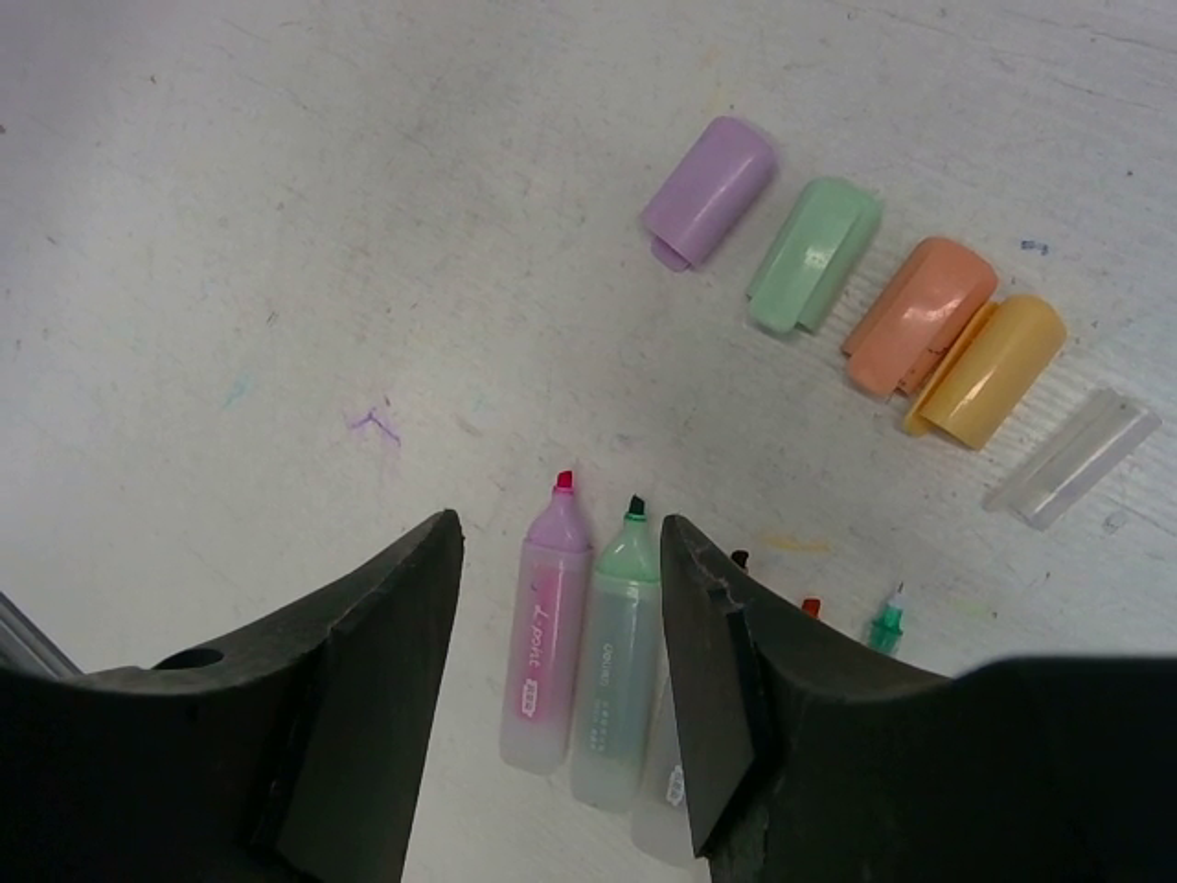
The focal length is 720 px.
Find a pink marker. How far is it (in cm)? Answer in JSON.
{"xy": [558, 547], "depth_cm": 24.2}
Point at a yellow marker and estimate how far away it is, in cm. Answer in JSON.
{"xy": [1012, 339], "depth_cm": 18.0}
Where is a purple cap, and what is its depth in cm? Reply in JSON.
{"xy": [718, 183], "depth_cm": 21.1}
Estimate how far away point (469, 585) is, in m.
0.264
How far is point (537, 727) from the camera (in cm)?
24.7
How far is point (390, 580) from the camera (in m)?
0.105
